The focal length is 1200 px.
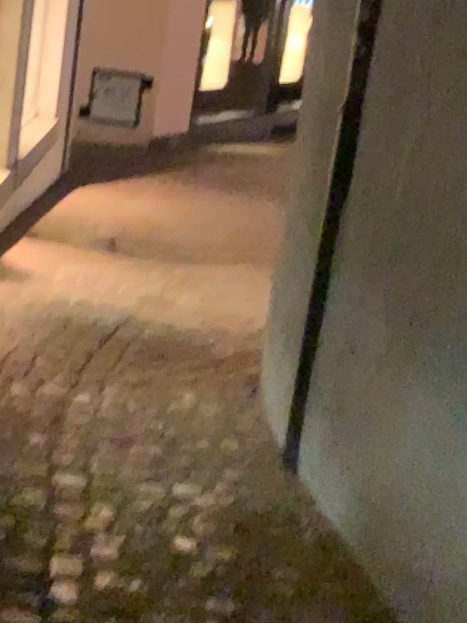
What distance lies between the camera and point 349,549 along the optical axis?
3.24 m

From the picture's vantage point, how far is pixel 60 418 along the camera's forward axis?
409 centimetres

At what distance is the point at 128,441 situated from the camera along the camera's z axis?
3.97m

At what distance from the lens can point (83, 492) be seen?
3.48 metres

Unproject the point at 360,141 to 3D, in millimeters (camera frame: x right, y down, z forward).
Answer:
(356, -478, 3382)

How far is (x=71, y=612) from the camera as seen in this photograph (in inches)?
109

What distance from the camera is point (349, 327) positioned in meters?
3.35

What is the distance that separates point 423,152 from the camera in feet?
9.42

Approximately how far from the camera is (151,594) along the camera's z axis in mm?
2915

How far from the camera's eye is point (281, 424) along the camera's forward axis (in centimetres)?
396
